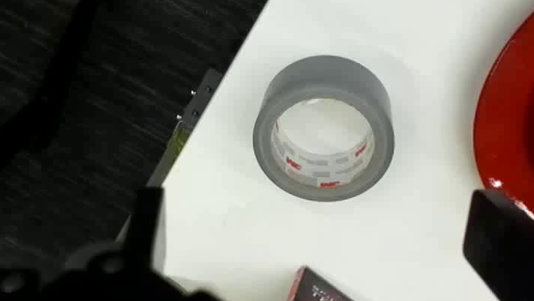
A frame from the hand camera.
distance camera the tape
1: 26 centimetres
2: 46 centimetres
2
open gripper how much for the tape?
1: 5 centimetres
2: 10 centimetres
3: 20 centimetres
2
